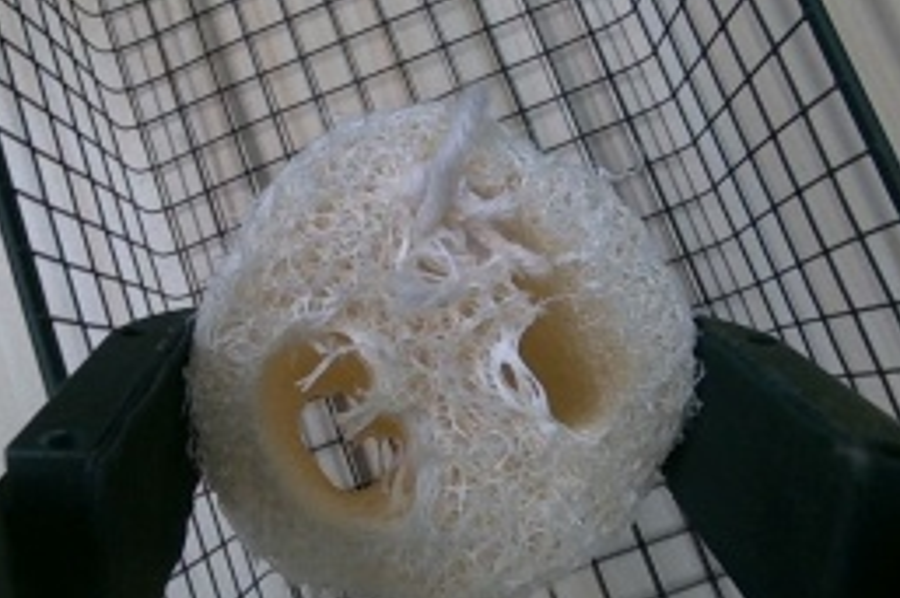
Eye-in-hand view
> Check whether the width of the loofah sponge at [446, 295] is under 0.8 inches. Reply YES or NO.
NO.
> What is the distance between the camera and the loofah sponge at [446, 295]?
Roughly 7.7 centimetres.
